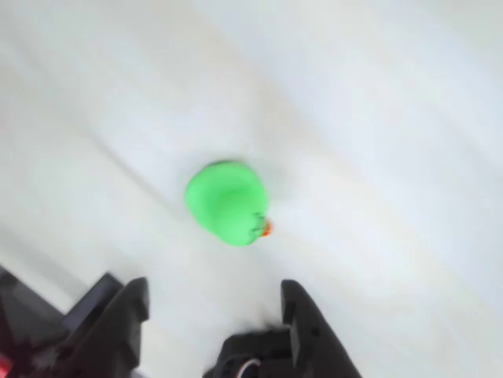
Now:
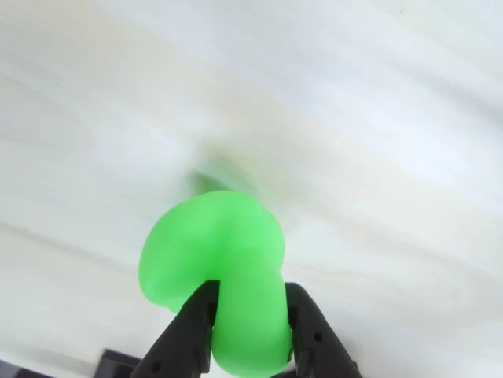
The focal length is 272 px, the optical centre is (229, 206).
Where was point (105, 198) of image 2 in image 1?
[164, 174]
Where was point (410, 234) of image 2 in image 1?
[370, 268]
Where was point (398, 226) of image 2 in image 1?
[362, 259]
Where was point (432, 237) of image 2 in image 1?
[385, 275]
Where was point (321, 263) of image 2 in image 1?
[301, 272]
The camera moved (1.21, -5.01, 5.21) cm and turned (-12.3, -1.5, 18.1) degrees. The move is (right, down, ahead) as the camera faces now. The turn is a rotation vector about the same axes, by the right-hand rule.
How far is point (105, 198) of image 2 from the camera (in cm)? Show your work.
In image 1: (164, 174)
Lens distortion: small
Without the rotation = (164, 174) rotated by (12.3, 1.5, -18.1) degrees = (153, 136)
Disparity in y = 136 - 198 = -62 px
Pixels from centre = 136 - 206 = -70 px
Depth = (focal length · move down - pixels from centre · move ahead) / disparity = (272 · (-5.01) - (-70) · 5.21) / (-62) = (-1362.72 - (-364.7)) / (-62) = -998.02 / (-62) = 16.1 cm
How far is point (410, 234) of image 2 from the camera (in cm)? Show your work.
In image 1: (370, 268)
Lens distortion: small
Without the rotation = (370, 268) rotated by (12.3, 1.5, -18.1) degrees = (381, 162)
Disparity in y = 162 - 234 = -72 px
Pixels from centre = 162 - 206 = -44 px
Depth = (focal length · move down - pixels from centre · move ahead) / disparity = (272 · (-5.01) - (-44) · 5.21) / (-72) = (-1362.72 - (-229.24)) / (-72) = -1133.48 / (-72) = 15.7 cm
